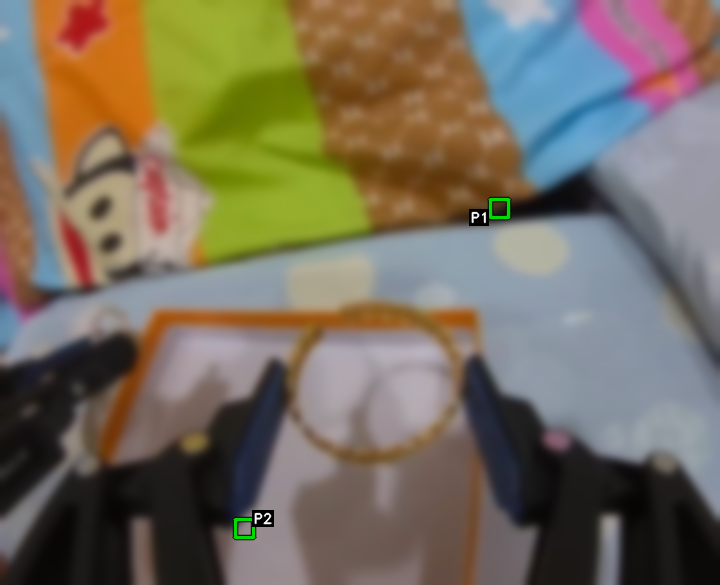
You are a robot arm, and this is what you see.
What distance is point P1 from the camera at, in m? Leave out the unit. 0.278
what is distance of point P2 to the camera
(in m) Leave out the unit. 0.163
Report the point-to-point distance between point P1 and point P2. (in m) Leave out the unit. 0.274
